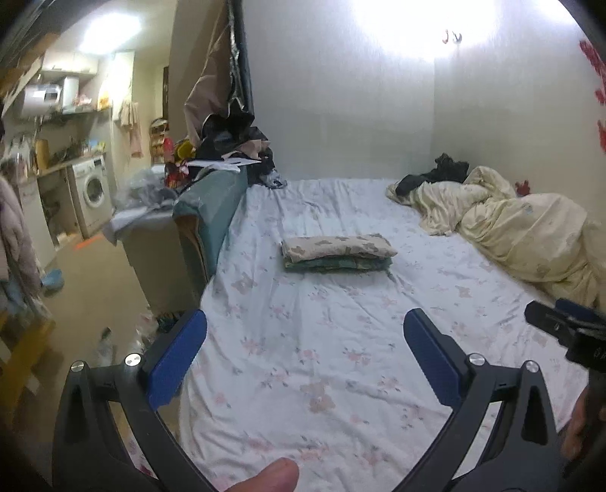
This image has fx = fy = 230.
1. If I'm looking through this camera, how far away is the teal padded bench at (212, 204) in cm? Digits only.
55.0
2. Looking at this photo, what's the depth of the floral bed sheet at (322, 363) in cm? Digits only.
37.6
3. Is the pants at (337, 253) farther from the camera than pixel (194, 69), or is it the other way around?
pixel (194, 69)
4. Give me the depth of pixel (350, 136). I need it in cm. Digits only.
157.7
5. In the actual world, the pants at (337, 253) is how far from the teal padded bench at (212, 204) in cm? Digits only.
34.4
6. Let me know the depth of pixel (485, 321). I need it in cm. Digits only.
42.6
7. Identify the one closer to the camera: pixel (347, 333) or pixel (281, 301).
pixel (347, 333)
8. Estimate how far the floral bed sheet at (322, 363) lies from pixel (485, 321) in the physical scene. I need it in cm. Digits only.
42.1
